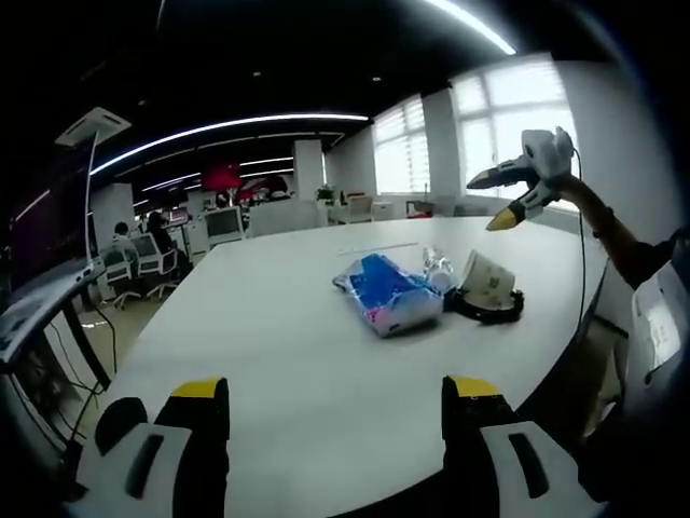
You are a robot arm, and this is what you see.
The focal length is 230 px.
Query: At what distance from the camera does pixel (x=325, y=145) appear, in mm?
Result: approx. 6077 mm
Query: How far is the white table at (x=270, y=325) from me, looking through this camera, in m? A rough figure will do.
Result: approx. 0.32 m
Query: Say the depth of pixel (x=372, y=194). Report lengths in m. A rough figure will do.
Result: approx. 5.02 m
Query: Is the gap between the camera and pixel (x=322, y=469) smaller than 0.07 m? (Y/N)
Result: N
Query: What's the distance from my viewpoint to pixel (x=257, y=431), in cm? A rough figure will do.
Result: approx. 15 cm
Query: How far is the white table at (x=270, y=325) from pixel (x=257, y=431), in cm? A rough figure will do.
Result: approx. 18 cm
